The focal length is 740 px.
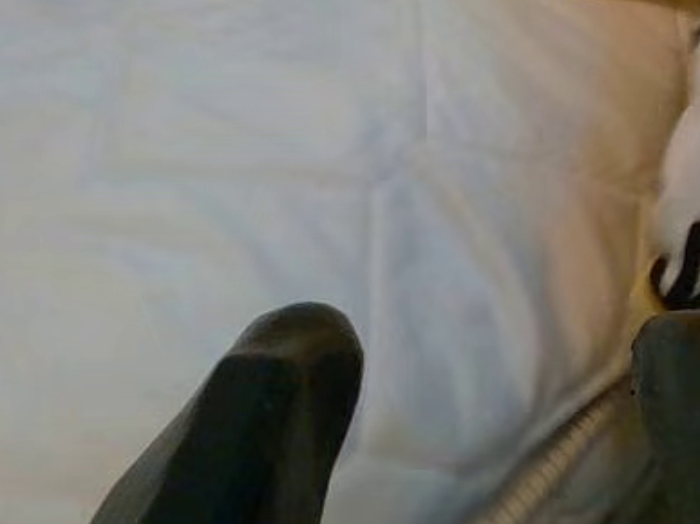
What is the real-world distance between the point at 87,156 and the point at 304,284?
8.9 cm

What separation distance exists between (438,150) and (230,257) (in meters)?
0.087

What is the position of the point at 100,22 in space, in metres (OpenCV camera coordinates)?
(-0.100, -0.097, 0.310)

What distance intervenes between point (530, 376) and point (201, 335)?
0.115m

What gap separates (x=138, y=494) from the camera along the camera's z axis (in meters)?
0.067

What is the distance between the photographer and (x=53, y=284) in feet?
0.757

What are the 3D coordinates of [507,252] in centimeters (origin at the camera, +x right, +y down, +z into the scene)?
(5.8, -0.3, 26.5)

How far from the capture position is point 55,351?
0.721ft

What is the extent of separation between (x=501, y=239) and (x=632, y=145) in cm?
7.6

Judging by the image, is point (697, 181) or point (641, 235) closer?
point (697, 181)

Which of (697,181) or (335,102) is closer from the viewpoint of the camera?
(697,181)

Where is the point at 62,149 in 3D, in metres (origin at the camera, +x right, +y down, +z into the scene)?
(-0.098, -0.039, 0.264)

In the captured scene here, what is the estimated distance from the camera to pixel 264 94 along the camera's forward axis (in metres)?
0.278

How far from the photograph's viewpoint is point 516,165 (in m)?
0.276

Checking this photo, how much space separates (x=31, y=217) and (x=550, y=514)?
0.712ft

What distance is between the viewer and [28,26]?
0.312 meters

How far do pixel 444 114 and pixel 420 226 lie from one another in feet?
0.163

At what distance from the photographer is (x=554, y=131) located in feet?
0.937

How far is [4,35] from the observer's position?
0.310 meters

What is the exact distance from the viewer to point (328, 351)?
3.60 inches
